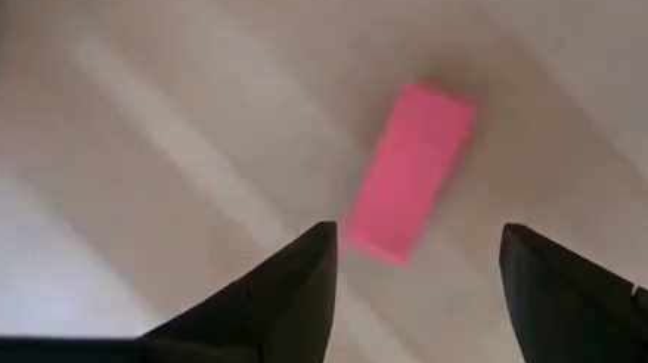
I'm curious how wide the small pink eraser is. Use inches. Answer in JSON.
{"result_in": 0.8}
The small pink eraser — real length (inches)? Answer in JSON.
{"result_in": 2.0}
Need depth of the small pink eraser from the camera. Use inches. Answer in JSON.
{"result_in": 5.0}
